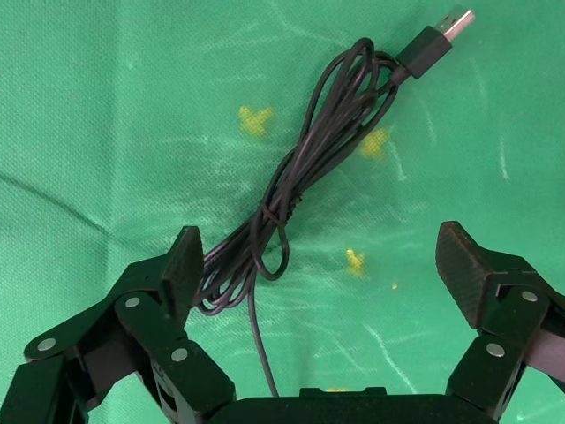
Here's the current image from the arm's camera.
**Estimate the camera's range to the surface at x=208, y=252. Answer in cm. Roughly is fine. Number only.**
19

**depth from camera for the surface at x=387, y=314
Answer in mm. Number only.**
214

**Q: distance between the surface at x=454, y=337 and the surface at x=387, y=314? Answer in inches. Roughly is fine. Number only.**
2

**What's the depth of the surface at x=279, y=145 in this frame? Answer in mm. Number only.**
184

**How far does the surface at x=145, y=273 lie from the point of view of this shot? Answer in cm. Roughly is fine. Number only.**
12

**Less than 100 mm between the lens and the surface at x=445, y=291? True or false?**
False

